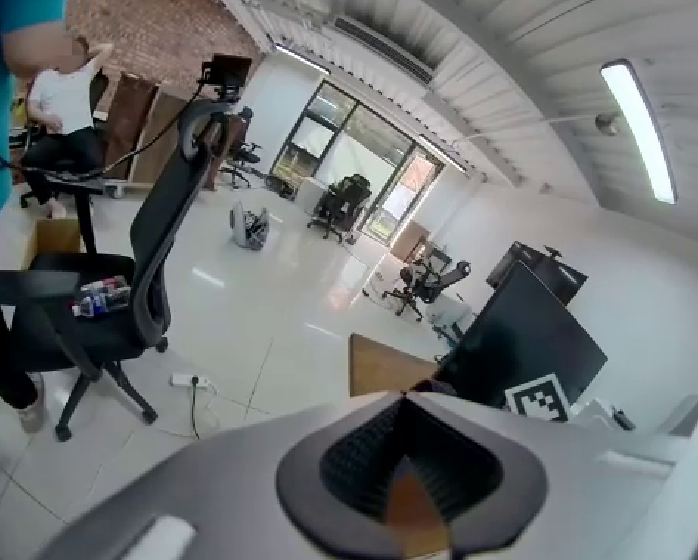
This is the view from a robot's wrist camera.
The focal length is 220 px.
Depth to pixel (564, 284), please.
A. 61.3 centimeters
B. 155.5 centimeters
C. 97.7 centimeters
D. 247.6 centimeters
B
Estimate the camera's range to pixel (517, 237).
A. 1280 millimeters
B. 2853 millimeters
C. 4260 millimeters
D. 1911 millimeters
B
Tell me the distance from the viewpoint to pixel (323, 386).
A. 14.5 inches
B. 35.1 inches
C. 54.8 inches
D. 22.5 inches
C
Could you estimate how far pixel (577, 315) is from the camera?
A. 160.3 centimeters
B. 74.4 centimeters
A
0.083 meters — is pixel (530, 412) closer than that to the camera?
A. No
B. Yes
A
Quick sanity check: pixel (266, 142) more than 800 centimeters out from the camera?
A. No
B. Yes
A
